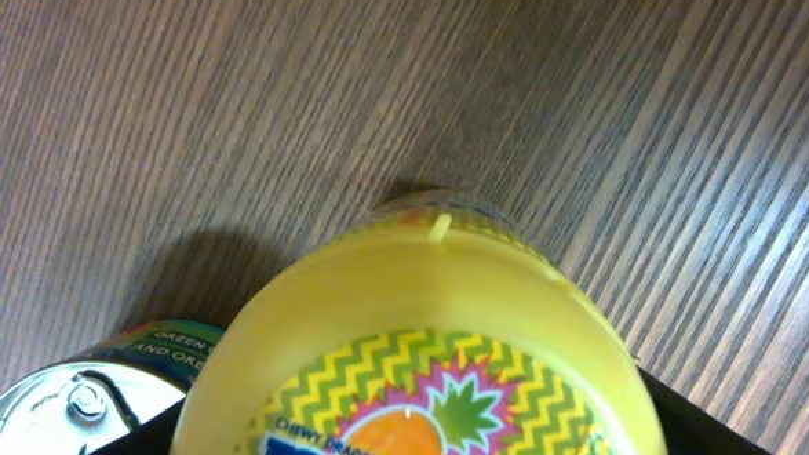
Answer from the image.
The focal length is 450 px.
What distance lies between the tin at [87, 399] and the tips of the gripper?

The tin at [87, 399] is 93 mm away.

